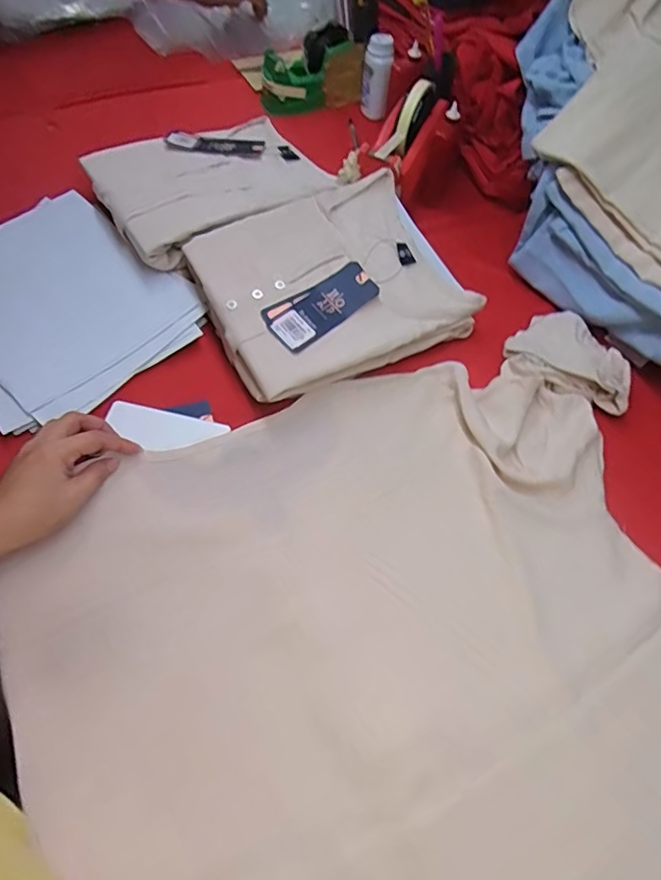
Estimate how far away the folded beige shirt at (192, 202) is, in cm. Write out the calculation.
Opposite edges: (113, 223), (281, 136)
Real size ~ 22.7 cm
Size in the image = sqrt((281 - 113)**2 + (223 - 136)**2) = 189 px
Focal length ~ 530 px
Depth = focal length * real size / size in the image = 530 * 22.7 / 189 = 63.7 cm
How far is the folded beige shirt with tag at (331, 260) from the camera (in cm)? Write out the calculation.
Opposite edges: (243, 383), (484, 297)
Real size ~ 27.6 cm
Size in the image = sqrt((484 - 243)**2 + (383 - 297)**2) = 256 px
Depth = focal length * real size / size in the image = 530 * 27.6 / 256 = 57.1 cm
